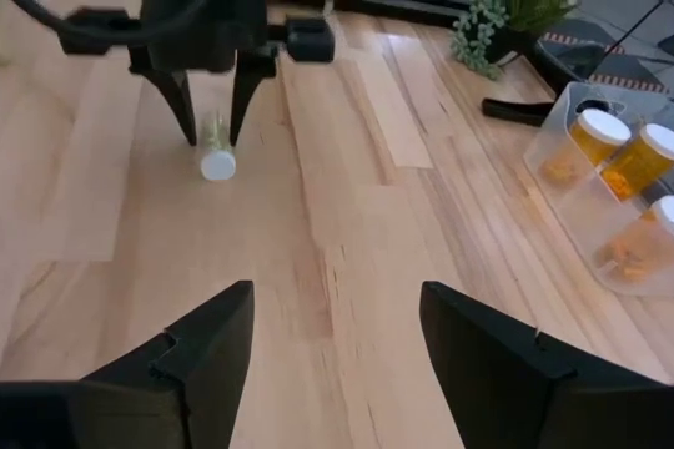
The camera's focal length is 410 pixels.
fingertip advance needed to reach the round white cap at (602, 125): 28.0 centimetres
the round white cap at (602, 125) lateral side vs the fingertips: right
